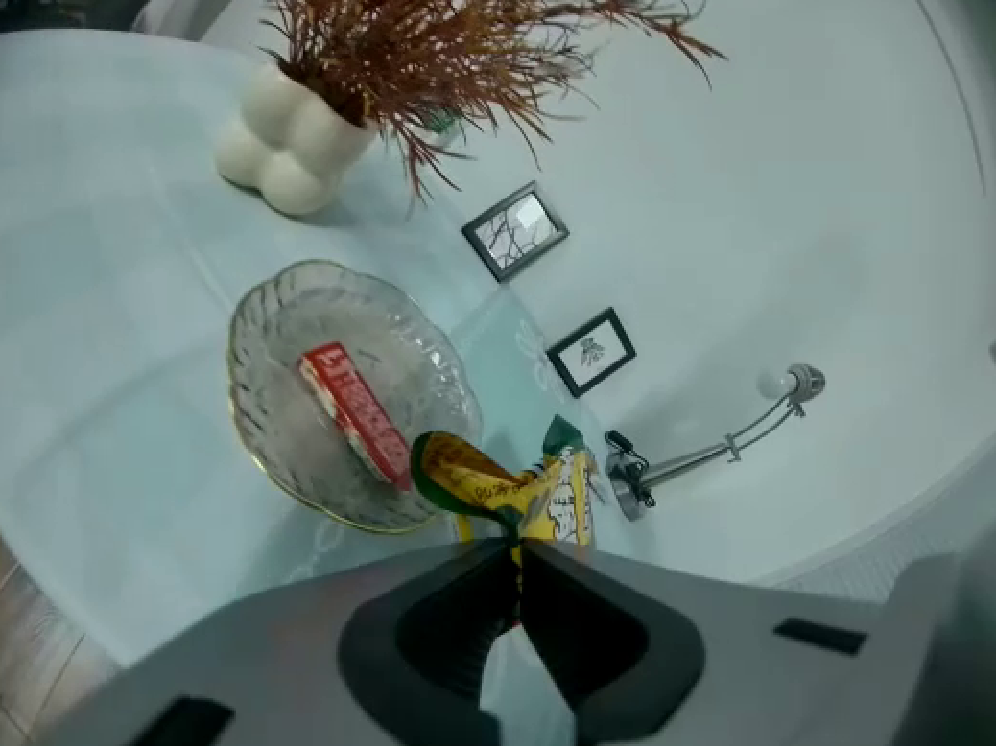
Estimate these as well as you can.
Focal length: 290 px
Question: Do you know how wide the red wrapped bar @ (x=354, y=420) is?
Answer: about 24 millimetres

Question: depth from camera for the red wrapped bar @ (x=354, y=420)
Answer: about 135 millimetres

